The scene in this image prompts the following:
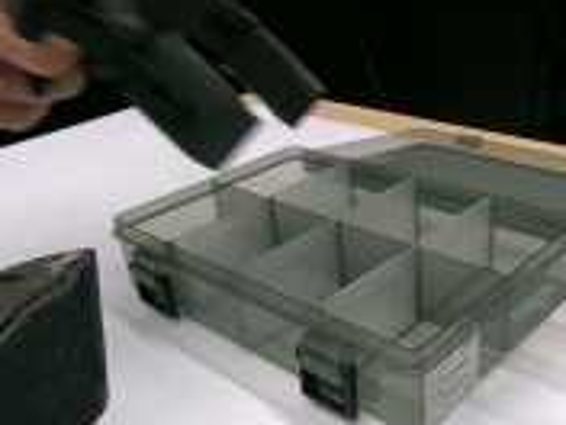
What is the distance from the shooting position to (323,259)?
334mm

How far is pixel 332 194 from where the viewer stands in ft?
1.307

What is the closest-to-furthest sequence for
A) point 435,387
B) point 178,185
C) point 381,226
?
point 435,387
point 381,226
point 178,185

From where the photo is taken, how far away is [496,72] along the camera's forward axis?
1.680 m

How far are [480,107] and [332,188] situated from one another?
1.441m

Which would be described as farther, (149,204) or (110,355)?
(149,204)

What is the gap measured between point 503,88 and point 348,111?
1.167m

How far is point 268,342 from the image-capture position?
303 mm

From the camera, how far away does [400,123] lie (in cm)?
60.4

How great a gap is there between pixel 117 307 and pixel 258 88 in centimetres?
14.2

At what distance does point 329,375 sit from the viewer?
26.0 cm

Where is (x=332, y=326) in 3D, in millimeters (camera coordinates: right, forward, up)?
(19, 260, -43)

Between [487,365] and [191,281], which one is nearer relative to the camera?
[487,365]

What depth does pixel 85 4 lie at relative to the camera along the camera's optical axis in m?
0.230

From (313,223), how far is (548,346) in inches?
5.04

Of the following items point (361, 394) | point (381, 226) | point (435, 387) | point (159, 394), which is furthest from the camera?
point (381, 226)

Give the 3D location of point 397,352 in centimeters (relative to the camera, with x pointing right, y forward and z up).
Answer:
(4.0, 24.0, -4.9)

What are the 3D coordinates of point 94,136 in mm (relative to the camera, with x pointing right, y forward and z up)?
(-166, 651, 67)

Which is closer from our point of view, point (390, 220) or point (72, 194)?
point (390, 220)

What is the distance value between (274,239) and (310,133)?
24.0 cm

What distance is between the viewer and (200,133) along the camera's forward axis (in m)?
0.224

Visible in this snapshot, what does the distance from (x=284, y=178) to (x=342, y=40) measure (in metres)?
1.104

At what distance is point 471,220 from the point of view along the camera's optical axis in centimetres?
33.2
